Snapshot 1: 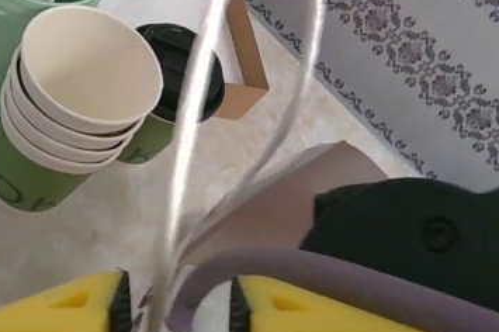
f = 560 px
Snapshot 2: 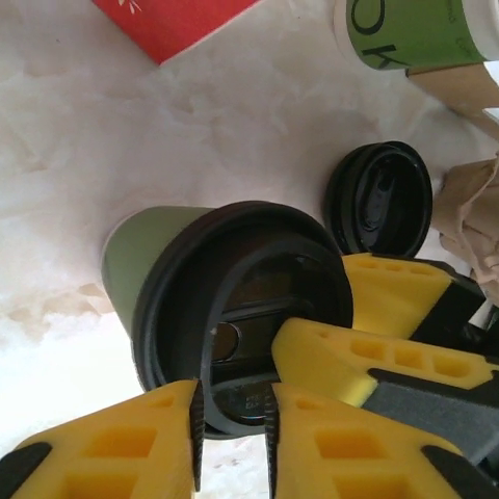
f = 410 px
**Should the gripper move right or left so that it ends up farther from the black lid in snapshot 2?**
left

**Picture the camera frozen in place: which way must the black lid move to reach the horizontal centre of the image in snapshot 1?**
right

